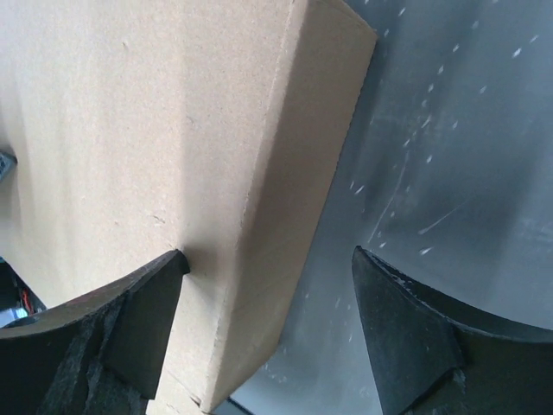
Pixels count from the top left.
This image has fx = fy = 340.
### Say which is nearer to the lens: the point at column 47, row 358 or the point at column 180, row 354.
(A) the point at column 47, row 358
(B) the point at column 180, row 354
(A) the point at column 47, row 358

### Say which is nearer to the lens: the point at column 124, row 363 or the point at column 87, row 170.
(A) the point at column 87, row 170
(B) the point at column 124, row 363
(B) the point at column 124, row 363

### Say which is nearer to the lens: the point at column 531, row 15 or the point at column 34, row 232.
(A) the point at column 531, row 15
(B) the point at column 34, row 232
(A) the point at column 531, row 15

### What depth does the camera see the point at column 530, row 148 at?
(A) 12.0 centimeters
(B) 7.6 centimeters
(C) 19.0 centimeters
(A) 12.0 centimeters

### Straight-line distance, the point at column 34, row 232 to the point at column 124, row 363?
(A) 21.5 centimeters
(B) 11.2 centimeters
(A) 21.5 centimeters

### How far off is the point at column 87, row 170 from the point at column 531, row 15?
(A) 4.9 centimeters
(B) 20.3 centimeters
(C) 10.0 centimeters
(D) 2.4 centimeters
(B) 20.3 centimeters

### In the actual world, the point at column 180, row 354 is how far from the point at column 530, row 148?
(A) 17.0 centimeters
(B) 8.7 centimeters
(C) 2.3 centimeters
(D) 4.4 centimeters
(A) 17.0 centimeters

